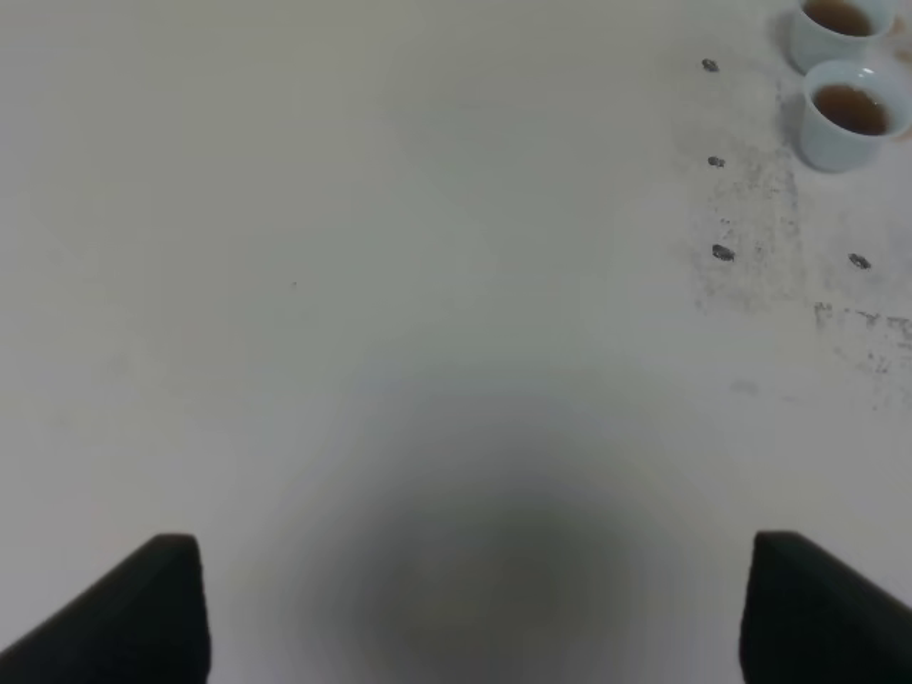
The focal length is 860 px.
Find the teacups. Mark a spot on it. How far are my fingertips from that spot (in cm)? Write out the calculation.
Where the fingertips would meet: pixel (487, 558), depth ≈ 12.4 cm
Teacups: pixel (852, 110), depth ≈ 48.4 cm
Forward = object depth − fingertip depth = 48.4 − 12.4 = 36.0 cm
Right of the fingertips ≈ 21.2 cm
Down from the fingertips ≈ -16.1 cm
Straight-line distance = √(forward² + right² + down²) = √(36.0² + 21.2² + (-16.1)²) = 44.8 cm
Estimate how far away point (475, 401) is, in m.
0.39
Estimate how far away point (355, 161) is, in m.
0.46
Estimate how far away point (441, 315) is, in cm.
40.9
